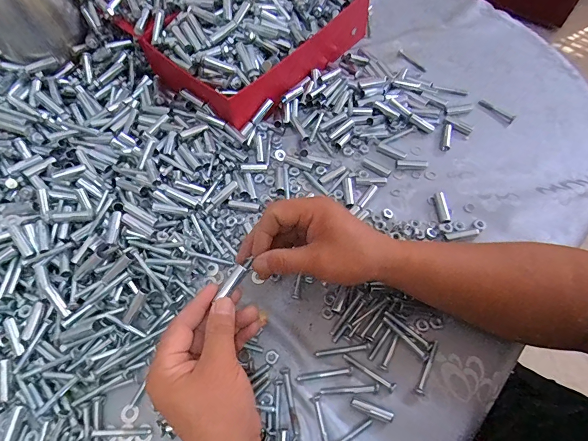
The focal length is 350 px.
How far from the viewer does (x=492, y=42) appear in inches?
22.94

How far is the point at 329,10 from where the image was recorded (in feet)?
1.774

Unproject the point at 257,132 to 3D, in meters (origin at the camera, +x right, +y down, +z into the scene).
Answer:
(-0.050, -0.121, 0.487)

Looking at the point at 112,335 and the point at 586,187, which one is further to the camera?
the point at 586,187

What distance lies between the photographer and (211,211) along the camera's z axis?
0.428 m

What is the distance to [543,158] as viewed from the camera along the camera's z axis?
1.550ft

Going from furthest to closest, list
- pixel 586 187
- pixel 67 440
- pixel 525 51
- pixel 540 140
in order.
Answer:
pixel 525 51, pixel 540 140, pixel 586 187, pixel 67 440

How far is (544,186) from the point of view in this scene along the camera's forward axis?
44.9cm

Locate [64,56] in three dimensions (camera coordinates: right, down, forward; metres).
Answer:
(-0.338, -0.242, 0.521)

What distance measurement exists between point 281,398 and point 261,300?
0.327 ft

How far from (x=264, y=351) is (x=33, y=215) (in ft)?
1.036

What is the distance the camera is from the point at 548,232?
42.3cm

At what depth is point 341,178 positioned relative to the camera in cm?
46.0

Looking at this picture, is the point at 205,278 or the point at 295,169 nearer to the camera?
the point at 205,278

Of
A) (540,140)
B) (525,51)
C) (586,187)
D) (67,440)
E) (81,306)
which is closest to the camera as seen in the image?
(67,440)

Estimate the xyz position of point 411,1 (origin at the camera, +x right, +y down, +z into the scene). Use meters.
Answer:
(0.206, -0.385, 0.622)

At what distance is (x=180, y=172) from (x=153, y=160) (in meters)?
0.036

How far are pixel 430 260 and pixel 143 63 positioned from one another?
19.22 inches

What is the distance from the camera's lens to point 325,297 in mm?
389

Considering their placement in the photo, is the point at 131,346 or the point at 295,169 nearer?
the point at 131,346

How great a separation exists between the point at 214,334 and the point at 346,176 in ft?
0.866

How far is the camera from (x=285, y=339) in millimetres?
369

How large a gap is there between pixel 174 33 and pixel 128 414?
45.0 cm
